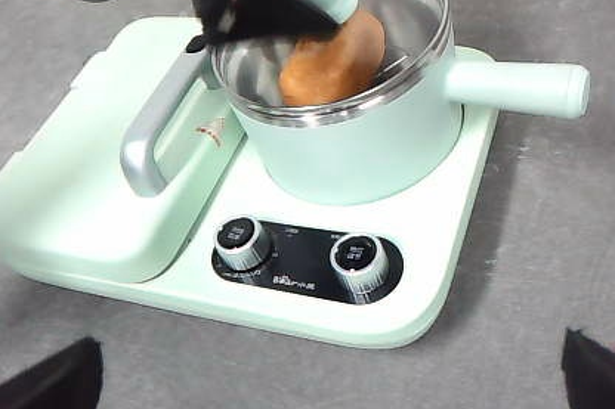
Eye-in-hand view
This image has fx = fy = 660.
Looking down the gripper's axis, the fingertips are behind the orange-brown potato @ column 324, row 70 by 32 centimeters.
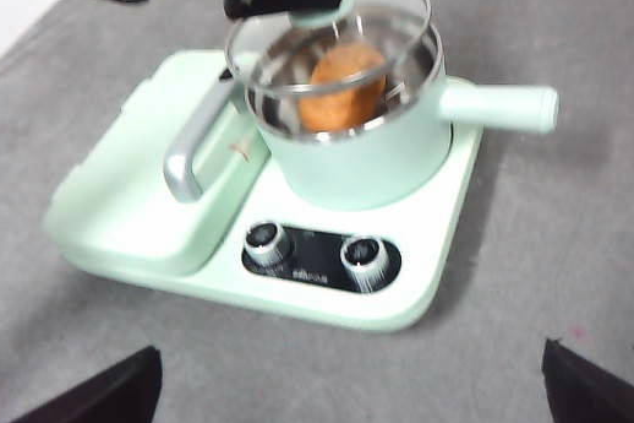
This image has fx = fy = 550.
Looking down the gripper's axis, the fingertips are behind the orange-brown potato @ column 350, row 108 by 33 centimeters.
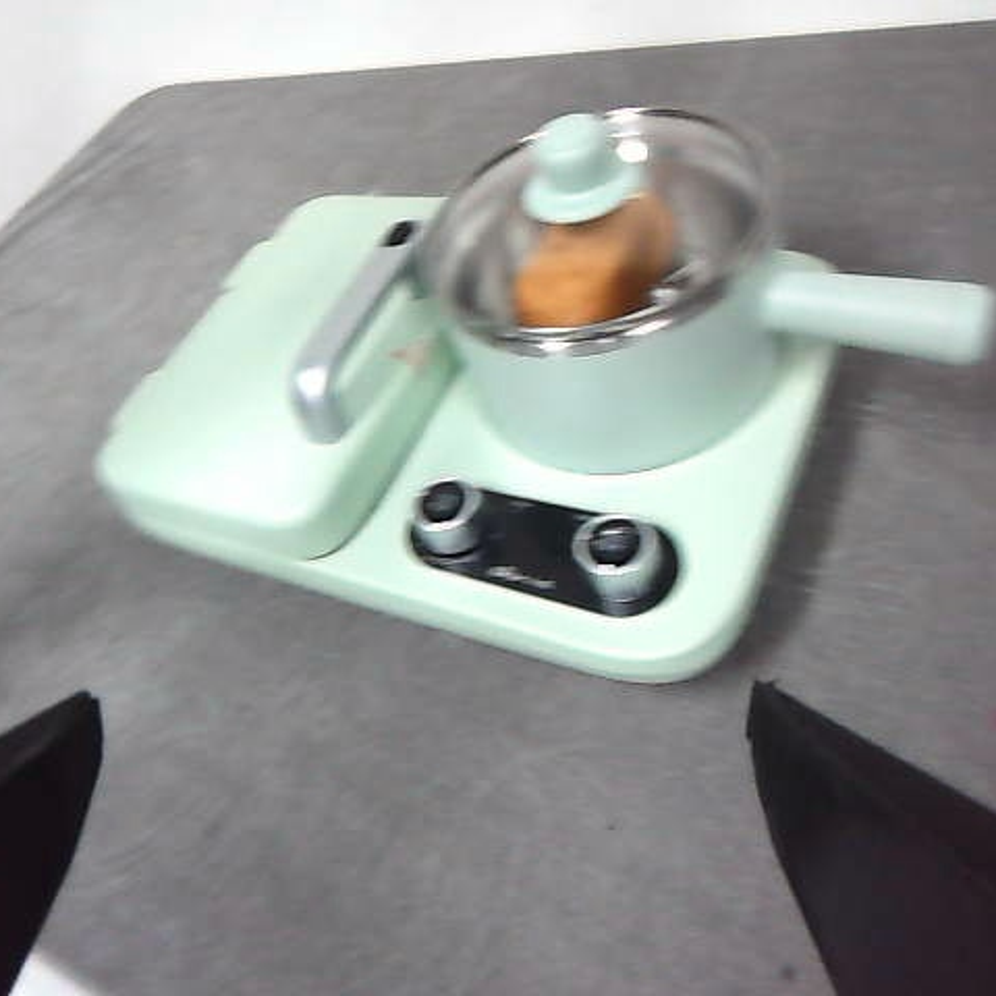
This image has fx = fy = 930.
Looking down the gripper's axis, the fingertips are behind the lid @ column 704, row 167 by 35 centimeters.
